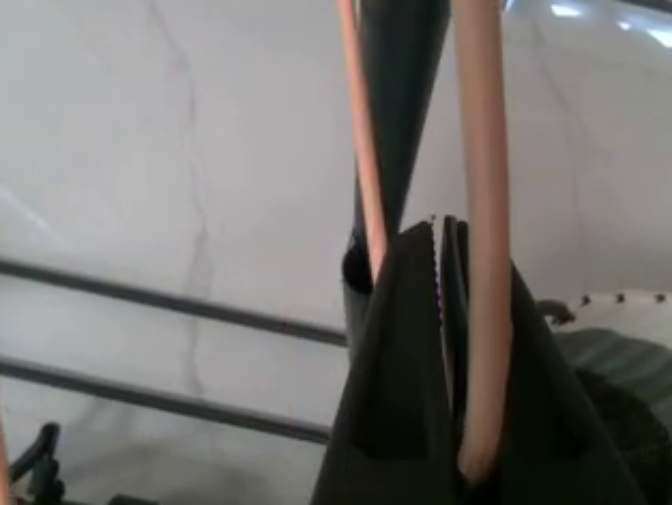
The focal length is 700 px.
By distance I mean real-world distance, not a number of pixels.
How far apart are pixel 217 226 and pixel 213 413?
11.13 inches

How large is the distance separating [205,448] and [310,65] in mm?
624

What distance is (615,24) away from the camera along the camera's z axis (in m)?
1.160

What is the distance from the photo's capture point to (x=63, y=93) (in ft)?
3.771

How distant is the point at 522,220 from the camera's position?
3.538ft

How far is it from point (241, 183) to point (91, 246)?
0.806 ft

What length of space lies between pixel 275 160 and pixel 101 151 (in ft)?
0.899

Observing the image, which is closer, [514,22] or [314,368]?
[314,368]

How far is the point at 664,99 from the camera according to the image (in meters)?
1.124

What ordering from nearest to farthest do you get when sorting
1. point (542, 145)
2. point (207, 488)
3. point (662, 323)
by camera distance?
point (662, 323) < point (207, 488) < point (542, 145)

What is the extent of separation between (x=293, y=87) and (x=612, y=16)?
55.8cm

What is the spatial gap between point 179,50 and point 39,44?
22.9 centimetres

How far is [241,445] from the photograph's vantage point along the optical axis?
0.997 m

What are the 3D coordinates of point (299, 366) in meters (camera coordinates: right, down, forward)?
(-0.052, 0.167, 1.022)

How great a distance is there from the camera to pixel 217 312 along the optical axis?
3.410ft

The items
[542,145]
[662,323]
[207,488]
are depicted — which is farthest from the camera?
[542,145]

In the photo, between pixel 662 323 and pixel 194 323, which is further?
pixel 194 323

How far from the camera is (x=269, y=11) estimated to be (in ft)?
3.878

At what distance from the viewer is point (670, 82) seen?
3.708ft

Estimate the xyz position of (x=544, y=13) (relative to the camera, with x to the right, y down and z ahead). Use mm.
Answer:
(356, -407, 1170)

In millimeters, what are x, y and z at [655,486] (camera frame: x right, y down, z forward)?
(399, 292, 835)

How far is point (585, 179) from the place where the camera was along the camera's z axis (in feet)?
3.590
